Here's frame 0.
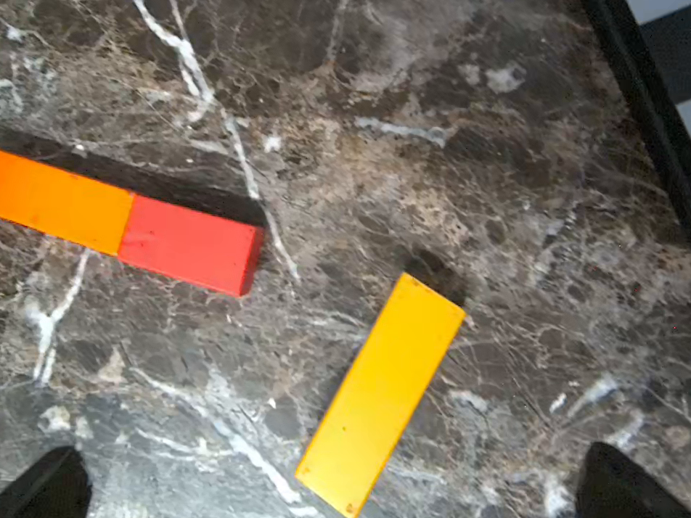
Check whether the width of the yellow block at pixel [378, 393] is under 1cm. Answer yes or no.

No

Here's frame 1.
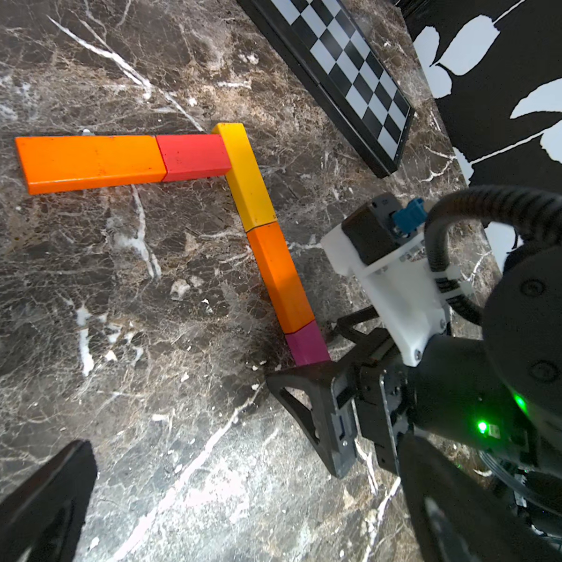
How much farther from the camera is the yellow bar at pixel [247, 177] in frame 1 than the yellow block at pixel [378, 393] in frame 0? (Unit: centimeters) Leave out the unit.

7.8

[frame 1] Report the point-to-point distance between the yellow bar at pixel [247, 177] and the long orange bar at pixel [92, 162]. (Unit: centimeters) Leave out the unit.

12.5

